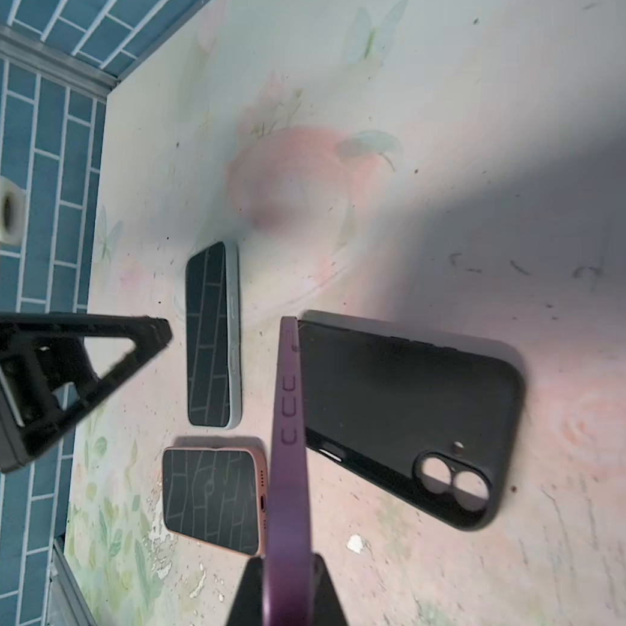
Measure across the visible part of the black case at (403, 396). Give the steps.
True span ≈ 7.6 cm
Edge pixels: (384, 488), (416, 341)
Span in the image = √((416 − 384)² + (488 − 341)²) = 150 px
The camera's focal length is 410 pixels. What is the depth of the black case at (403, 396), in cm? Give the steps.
Distance = focal length × true span / span in the image = 410 × 7.6 / 150 = 20.8 cm
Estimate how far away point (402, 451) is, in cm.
21.8
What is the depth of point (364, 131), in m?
0.252
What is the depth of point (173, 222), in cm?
44.0
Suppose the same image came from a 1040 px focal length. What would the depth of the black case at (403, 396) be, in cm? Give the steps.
Distance = focal length × true span / span in the image = 1040 × 7.6 / 150 = 52.7 cm
